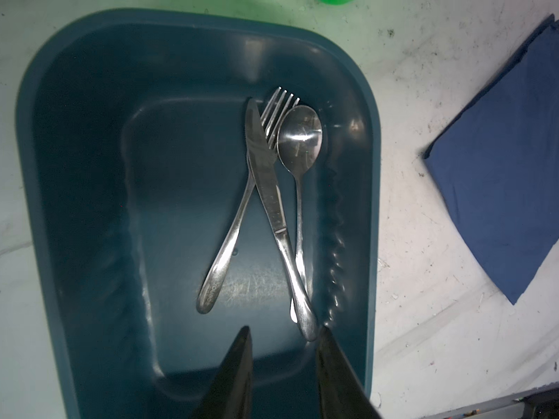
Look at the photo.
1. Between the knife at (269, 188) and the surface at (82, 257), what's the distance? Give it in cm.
11.7 centimeters
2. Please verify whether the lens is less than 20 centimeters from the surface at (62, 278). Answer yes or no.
Yes.
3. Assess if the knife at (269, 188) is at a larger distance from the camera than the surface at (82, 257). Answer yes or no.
Yes.
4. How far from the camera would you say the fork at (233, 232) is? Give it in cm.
18.3 centimeters or so.
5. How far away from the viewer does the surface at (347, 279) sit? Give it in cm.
16.9 centimeters, roughly.
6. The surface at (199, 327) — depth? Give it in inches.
The depth is 7.4 inches.
